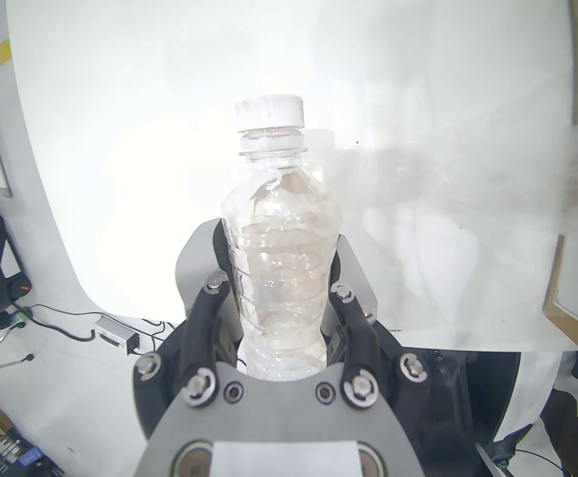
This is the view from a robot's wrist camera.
The range from the camera to the spot at pixel x=275, y=463 is 4.6 centimeters.
Along the optical axis, the spot at pixel x=157, y=268 is offset behind the spot at pixel x=306, y=223 by 13.4 centimeters.
The spot at pixel x=439, y=141 has a depth from the camera of 13.9 centimeters.
The spot at pixel x=164, y=102 lies at a distance from the spot at pixel x=275, y=463 of about 22.3 centimeters.
In this image, the depth of the spot at pixel x=128, y=313 is roughly 26.1 centimeters.
Relative to the camera, the spot at pixel x=164, y=102 sits at a depth of 16.8 centimeters.
The distance between the lens and the spot at pixel x=484, y=154 is 13.4 centimeters.
